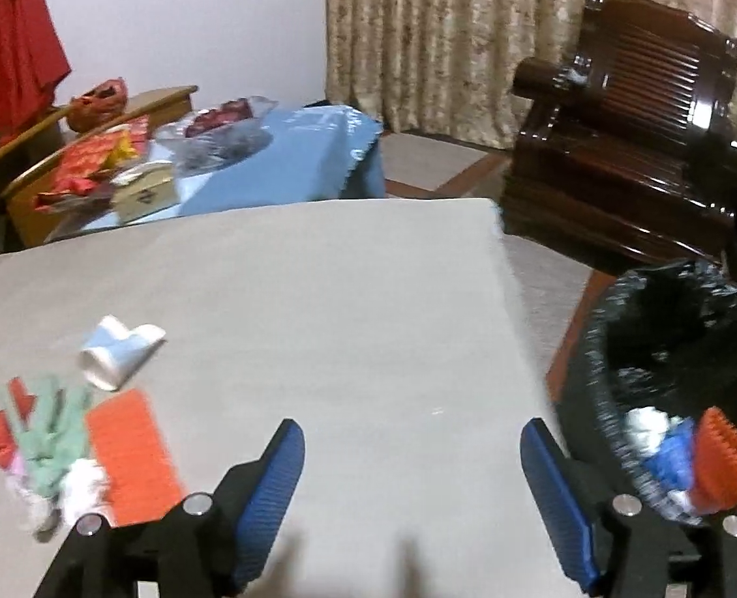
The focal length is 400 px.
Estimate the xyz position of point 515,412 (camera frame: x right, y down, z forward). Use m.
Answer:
(0.112, 0.087, 0.285)

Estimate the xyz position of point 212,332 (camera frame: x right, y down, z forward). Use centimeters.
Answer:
(-15.6, 3.1, 37.6)

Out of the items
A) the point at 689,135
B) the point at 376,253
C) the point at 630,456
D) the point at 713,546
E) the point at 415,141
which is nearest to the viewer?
the point at 713,546

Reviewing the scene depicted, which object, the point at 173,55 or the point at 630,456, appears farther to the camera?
the point at 173,55

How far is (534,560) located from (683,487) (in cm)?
21.8

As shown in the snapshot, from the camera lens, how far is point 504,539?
0.696 ft

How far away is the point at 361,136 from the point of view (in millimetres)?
963

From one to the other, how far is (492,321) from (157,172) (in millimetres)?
571

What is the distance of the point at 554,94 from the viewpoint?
103.0 centimetres

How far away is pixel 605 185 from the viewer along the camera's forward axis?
103.1 cm

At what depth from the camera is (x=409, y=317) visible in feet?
1.22

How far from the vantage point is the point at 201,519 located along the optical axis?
0.221ft

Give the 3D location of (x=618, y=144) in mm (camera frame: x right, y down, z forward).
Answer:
(943, -626, 1251)

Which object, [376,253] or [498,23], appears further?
[498,23]

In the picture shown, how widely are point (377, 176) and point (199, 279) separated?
2.597 feet

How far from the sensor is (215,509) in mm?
71

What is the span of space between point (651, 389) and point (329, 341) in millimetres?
379

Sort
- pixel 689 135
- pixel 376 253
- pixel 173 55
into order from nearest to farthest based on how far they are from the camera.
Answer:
pixel 376 253, pixel 689 135, pixel 173 55

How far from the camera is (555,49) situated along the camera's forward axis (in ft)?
4.93

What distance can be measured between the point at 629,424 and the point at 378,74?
7.822 ft

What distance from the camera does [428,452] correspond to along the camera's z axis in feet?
0.88

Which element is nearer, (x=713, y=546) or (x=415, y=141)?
(x=713, y=546)

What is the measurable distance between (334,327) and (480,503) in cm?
20.2
